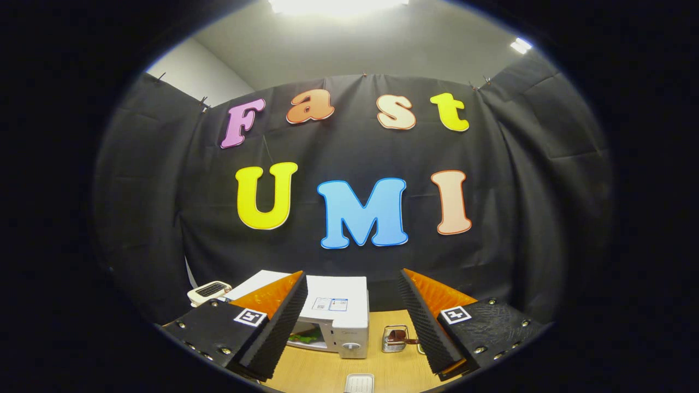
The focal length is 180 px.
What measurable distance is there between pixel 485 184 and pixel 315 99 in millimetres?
933

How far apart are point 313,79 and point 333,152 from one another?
55.3cm

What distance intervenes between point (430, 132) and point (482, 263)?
0.736 meters

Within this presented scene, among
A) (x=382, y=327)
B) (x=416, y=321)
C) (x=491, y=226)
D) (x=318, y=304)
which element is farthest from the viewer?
(x=491, y=226)

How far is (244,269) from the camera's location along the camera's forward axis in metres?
0.649

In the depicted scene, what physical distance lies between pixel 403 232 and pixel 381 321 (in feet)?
1.426

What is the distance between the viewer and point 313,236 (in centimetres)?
66.8

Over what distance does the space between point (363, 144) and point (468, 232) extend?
2.070ft

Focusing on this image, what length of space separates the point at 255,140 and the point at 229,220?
17.53 inches

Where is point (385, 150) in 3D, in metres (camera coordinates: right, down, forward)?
(0.145, -0.233, 0.687)

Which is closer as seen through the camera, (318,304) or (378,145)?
(318,304)

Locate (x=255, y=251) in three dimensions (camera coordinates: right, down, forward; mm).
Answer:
(-418, 257, 659)

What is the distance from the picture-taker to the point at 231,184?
2.245 ft

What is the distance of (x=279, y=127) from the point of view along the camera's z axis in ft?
2.318

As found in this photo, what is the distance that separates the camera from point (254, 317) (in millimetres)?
60

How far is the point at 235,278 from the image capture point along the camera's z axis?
0.643 m

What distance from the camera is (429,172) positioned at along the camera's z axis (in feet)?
2.229

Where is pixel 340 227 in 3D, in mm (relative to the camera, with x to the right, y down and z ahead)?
(-40, 118, 670)

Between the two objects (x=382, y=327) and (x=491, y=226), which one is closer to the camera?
(x=382, y=327)

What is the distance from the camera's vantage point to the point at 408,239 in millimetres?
657

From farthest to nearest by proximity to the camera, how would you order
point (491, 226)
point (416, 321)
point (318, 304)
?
1. point (491, 226)
2. point (318, 304)
3. point (416, 321)

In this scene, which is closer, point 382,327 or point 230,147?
point 382,327

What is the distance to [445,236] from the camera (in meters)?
0.647
